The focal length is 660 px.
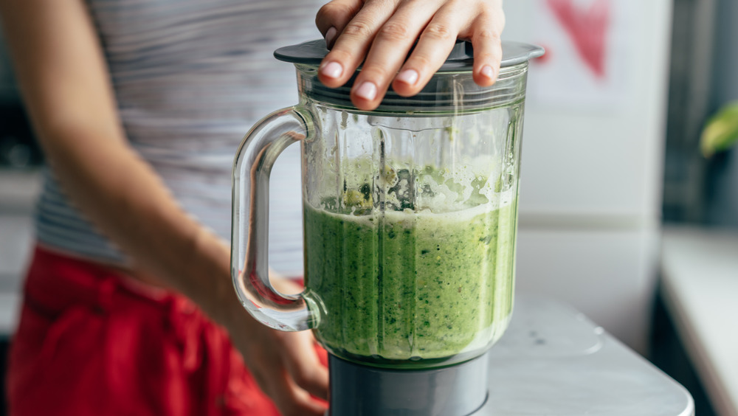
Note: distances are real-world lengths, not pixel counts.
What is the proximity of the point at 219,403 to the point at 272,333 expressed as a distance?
30 centimetres

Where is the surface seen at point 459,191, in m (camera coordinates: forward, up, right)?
(0.39, 0.01, 0.05)

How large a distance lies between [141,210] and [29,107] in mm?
261

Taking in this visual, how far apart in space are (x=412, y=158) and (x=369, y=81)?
0.21 feet

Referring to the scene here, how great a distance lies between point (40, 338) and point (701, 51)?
170 centimetres

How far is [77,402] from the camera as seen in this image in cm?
75

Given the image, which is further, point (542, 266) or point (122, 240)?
point (542, 266)

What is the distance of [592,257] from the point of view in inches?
65.6

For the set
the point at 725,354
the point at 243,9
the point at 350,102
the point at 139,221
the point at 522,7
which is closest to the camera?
the point at 350,102

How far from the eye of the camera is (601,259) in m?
1.67

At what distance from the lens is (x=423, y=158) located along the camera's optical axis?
39cm

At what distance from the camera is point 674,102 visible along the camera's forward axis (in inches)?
71.4

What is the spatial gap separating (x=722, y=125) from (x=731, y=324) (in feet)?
1.37

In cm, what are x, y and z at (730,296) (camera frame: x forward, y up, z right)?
(124, -17, 68)

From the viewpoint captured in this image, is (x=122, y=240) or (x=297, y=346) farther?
(x=122, y=240)

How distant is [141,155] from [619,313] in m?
1.29

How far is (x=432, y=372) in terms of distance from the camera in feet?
1.45

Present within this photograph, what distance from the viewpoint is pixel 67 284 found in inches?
30.9

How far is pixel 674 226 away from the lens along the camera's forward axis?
6.14 ft

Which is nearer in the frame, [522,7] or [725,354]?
[725,354]

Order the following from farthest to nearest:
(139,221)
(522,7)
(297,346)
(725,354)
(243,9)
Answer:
1. (522,7)
2. (725,354)
3. (243,9)
4. (139,221)
5. (297,346)

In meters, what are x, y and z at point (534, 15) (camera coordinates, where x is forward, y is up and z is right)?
(1.53, 0.45, 0.38)

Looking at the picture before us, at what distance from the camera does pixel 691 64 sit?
1.77 metres
